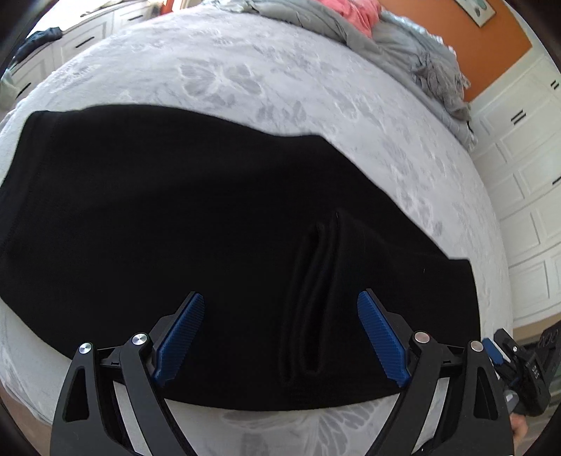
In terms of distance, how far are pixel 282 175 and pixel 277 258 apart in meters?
0.07

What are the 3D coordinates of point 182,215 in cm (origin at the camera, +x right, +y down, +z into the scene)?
(-6.9, -1.4, 14.0)

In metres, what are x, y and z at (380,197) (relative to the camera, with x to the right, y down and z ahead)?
(0.117, -0.046, 0.239)

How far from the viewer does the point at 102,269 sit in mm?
105

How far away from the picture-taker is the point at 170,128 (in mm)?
148

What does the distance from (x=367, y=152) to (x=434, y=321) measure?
254mm

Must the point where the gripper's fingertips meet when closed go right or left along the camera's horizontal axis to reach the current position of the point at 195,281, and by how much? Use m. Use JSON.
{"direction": "left", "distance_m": 0.055}

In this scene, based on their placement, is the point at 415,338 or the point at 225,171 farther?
the point at 225,171

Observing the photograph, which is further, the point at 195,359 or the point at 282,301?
the point at 282,301

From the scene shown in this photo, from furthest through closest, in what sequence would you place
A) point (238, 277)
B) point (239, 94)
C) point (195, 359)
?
point (239, 94) > point (238, 277) > point (195, 359)

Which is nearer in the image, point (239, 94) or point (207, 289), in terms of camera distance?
point (207, 289)

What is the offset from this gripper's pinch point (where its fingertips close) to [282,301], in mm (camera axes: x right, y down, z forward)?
(0, 11, 19)

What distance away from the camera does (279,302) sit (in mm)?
148

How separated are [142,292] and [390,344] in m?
0.14

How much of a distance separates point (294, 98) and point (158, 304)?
30.6 centimetres

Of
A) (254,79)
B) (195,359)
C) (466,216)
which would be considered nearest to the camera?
(195,359)

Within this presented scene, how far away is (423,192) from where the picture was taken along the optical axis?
0.33m

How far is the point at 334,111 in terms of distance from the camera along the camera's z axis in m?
0.30

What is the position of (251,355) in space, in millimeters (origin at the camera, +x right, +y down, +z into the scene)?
(-20, 78, 127)

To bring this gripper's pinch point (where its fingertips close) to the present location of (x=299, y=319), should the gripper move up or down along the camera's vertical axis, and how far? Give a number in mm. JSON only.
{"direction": "down", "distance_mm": 24}

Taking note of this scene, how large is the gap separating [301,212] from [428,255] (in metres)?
0.19

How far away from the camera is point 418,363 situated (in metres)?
0.05

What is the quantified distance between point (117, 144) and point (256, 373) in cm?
20.4

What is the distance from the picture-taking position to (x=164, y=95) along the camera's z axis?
7.21 inches

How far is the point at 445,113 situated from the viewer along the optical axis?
2.811 ft

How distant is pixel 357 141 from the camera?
0.29 meters

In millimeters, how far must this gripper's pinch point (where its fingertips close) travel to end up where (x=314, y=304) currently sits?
34
